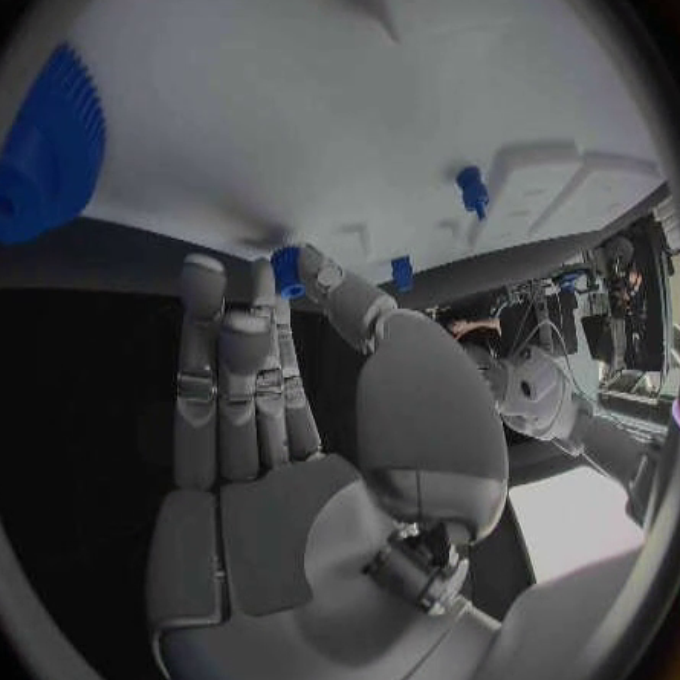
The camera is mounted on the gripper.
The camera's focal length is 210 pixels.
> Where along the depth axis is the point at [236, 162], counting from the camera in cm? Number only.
5.7
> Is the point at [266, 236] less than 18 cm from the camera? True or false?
True
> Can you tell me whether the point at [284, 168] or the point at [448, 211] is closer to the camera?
point at [284, 168]
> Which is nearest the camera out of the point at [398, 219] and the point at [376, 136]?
point at [376, 136]
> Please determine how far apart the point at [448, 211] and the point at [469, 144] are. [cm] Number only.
5.6
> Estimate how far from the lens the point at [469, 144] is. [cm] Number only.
6.4
